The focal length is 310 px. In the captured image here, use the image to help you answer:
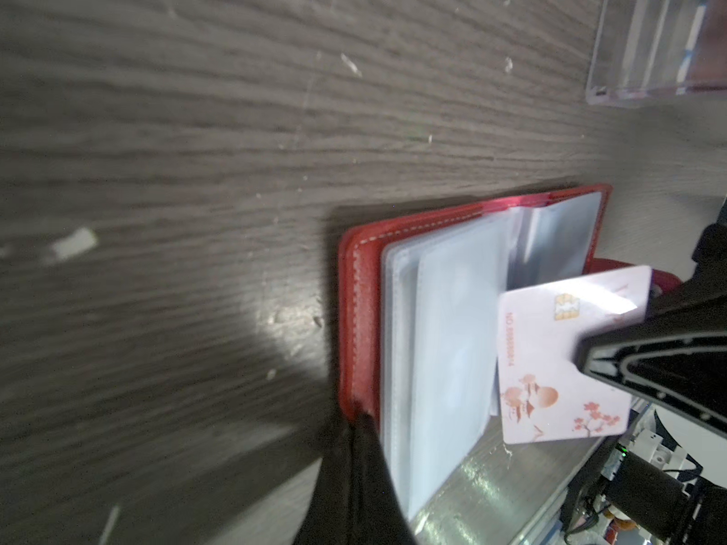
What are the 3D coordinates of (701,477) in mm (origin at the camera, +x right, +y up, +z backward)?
(347, -198, -341)

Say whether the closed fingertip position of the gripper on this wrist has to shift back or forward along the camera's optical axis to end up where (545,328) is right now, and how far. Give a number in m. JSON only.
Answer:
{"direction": "forward", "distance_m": 0.029}

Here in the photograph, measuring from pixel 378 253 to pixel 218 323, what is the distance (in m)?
0.04

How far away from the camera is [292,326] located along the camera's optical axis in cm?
7.7

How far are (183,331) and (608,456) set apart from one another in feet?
1.57

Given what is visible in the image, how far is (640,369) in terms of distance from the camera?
12.7 cm

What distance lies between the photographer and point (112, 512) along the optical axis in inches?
2.45

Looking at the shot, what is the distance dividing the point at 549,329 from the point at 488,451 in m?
0.09

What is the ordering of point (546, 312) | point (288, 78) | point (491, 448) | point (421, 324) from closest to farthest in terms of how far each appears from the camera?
point (288, 78) < point (421, 324) < point (546, 312) < point (491, 448)

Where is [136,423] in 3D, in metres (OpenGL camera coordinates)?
(-0.046, -0.029, -0.060)

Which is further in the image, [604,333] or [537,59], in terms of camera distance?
[604,333]

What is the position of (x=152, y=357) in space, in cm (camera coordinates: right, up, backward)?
(-4.2, -1.6, -5.8)

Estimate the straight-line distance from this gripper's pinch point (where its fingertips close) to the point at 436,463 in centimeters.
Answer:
4.1

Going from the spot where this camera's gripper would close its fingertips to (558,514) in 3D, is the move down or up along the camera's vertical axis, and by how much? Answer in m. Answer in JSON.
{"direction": "down", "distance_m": 0.198}

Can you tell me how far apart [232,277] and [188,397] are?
2.7 centimetres

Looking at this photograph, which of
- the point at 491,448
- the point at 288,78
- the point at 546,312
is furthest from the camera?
the point at 491,448

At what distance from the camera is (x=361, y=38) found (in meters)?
0.07

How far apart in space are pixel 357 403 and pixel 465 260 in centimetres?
5.1

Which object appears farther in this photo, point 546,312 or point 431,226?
point 546,312

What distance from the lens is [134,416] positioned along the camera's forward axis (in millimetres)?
60

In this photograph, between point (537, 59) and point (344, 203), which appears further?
point (537, 59)

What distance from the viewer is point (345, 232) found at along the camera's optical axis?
77 millimetres

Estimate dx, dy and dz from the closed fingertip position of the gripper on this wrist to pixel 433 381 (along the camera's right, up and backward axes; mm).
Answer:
(28, 15, -4)

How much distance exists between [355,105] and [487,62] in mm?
49

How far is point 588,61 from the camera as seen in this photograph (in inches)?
4.90

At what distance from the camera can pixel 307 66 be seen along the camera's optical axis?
0.06 meters

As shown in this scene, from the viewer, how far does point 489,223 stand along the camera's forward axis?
99 millimetres
